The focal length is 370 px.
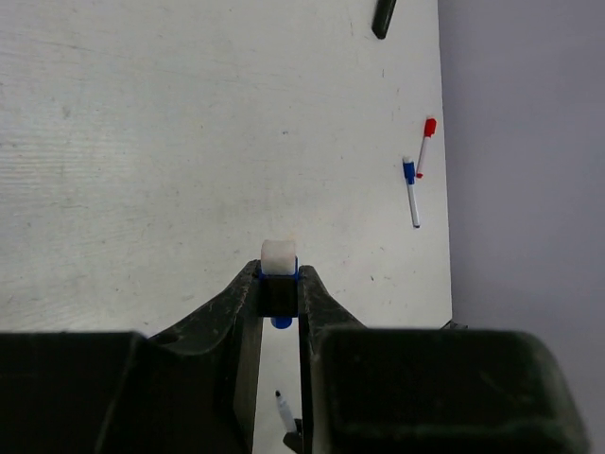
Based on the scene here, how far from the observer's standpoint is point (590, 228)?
58.3 centimetres

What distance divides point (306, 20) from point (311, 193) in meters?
0.182

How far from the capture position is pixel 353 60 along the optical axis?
17.72 inches

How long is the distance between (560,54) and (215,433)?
2.376 feet

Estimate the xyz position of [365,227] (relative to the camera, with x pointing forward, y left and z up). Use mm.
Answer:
(480, -90, 4)

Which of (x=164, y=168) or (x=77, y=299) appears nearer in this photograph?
(x=77, y=299)

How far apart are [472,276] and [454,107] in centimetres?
32.4

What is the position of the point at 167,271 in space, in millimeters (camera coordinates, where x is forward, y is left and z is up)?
(282, 97, -31)

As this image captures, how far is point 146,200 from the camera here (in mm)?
267

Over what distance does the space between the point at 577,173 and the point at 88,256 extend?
0.680 m

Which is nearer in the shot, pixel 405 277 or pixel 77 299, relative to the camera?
pixel 77 299

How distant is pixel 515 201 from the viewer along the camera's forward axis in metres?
0.645

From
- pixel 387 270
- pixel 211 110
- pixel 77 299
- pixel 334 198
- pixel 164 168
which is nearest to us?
pixel 77 299

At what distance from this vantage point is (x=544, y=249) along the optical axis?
2.068ft

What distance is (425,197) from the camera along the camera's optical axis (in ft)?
1.999

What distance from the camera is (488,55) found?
2.058 feet

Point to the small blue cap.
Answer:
[280, 322]

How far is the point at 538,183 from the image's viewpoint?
0.617m
